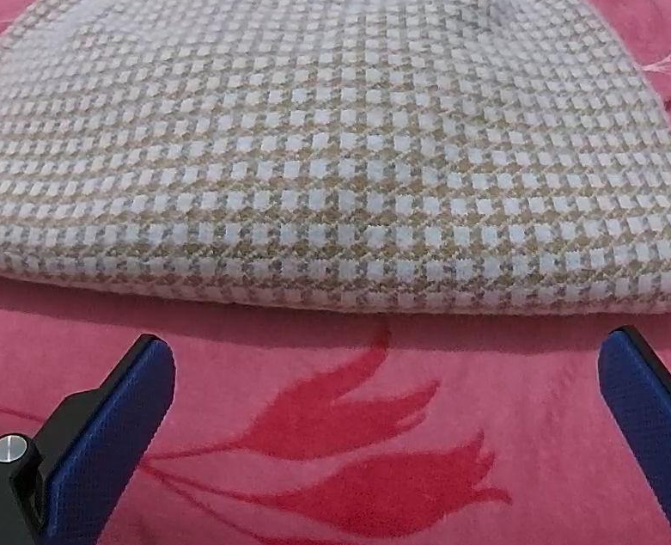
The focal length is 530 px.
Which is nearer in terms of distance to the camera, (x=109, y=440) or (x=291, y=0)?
(x=109, y=440)

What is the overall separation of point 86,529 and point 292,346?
0.161 metres

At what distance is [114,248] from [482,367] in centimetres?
16.5

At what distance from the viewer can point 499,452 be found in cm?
19.6

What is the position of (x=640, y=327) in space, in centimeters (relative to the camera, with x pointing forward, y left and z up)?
(21.8, -14.1, -3.0)

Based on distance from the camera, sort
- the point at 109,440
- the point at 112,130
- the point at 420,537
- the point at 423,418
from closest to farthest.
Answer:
the point at 109,440, the point at 420,537, the point at 423,418, the point at 112,130

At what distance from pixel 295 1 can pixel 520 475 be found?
0.980 feet

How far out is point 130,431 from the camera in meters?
0.093

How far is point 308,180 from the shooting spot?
21.2 centimetres

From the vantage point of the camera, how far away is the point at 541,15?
0.301 metres

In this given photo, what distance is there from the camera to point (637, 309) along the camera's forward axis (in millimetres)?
208

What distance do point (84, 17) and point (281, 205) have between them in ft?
0.837

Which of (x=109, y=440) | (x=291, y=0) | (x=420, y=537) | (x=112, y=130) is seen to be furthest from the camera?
(x=291, y=0)

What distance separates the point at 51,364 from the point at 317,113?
0.173 m

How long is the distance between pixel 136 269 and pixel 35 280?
66 millimetres

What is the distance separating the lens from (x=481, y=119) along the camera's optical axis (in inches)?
9.23

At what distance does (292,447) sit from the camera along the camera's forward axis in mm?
205

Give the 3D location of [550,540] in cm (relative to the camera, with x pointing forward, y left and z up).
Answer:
(17.5, -7.9, -10.8)

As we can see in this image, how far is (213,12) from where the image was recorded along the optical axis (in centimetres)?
31.1

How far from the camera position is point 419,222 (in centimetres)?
20.9

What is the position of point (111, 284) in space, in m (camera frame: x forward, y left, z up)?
(0.224, 0.101, -0.008)

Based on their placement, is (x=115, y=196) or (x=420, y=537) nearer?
(x=420, y=537)
